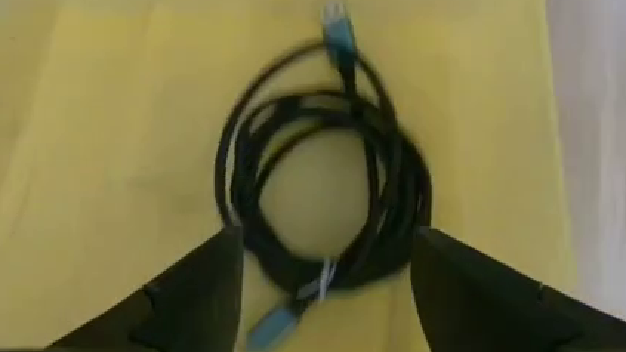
Tell me the distance from the camera to the spot at column 70, row 303. No need to be exact. 20 cm
What's the distance between the spot at column 293, row 136 and the spot at column 290, row 198? No need to be exact. 3 cm
For this image, determine the depth of the spot at column 317, row 175. No need to be exact. 22 cm
Need the farther of the spot at column 495, row 351 and the spot at column 290, row 198 from the camera. The spot at column 290, row 198
